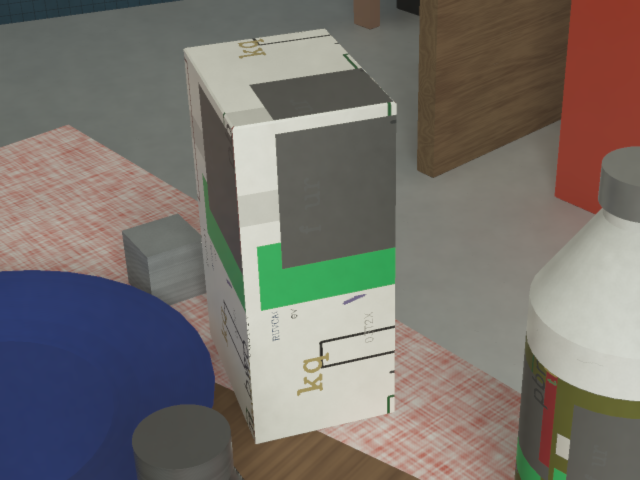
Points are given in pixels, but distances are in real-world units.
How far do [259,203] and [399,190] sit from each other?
84.25 inches

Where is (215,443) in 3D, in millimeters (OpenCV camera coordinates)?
(-31, 61, 341)

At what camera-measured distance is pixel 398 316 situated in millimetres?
2149

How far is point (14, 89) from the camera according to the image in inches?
124.21

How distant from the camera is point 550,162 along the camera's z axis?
2681mm

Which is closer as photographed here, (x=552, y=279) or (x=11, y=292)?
(x=552, y=279)

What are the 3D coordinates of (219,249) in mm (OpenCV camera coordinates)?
(-45, 4, 514)

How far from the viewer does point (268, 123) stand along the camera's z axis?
43.8 centimetres

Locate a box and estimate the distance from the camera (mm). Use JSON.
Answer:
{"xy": [296, 228], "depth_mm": 465}

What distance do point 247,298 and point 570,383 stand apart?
149 mm

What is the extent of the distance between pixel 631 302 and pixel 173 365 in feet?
0.823

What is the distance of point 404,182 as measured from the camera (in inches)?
102.94

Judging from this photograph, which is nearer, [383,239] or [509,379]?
[383,239]

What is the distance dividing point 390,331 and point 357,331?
0.053 ft

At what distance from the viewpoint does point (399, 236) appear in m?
2.405

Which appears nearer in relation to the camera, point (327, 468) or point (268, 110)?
point (268, 110)

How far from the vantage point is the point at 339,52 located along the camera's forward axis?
1.636 feet

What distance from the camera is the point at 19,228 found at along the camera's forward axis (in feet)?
2.274
